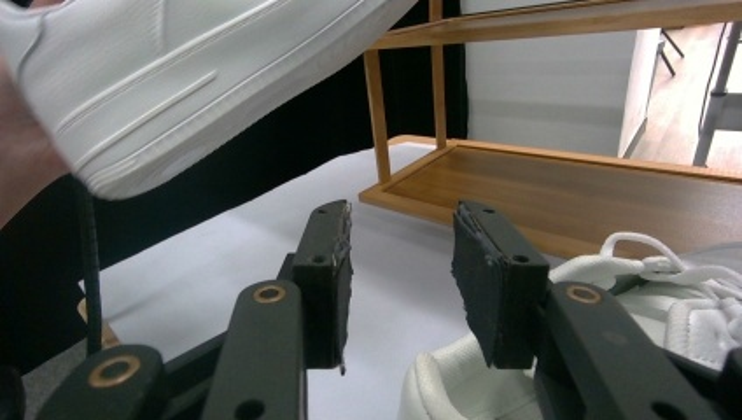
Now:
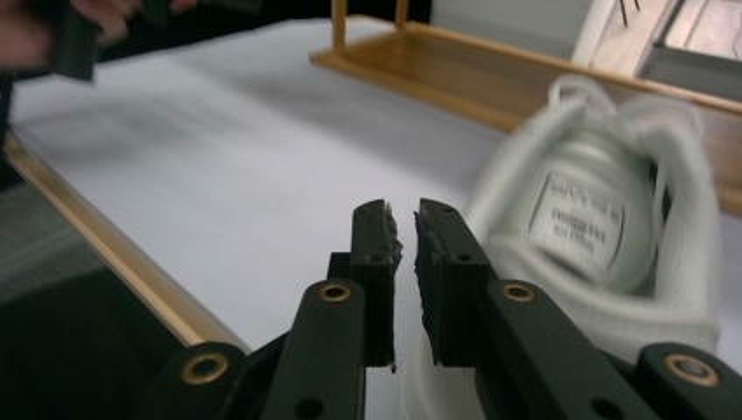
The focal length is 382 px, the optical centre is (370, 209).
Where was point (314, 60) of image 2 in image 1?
[362, 198]
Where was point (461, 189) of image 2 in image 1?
hidden
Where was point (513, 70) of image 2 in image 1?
[564, 178]
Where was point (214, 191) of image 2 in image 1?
hidden
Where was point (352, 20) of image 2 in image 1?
[395, 143]
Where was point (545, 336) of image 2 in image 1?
on the gripper
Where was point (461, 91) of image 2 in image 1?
[513, 214]
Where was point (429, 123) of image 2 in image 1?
hidden
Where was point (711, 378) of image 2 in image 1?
on the gripper
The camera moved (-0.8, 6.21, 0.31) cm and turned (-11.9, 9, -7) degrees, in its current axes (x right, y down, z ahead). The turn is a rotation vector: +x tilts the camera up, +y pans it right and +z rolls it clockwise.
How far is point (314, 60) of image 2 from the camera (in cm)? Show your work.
Same point in image 1: (362, 198)
Lens distortion: small
With the camera's turn undone = (362, 198) rotated by (11.9, -9, 7) degrees = (307, 111)
Shift in y = 111 - 60 = 51 px
Pixels from centre = 111 - 209 = -98 px
Depth = (focal length * move down - pixels from centre * move ahead) / shift = (382 * 6.21 - (-98) * 0.31) / 51 = (2372.22 - (-30.38)) / 51 = 2402.6 / 51 = 47.1 cm
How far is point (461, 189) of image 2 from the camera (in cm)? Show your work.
Same point in image 1: hidden, so can't triangulate
Depth ~ 28.5 cm
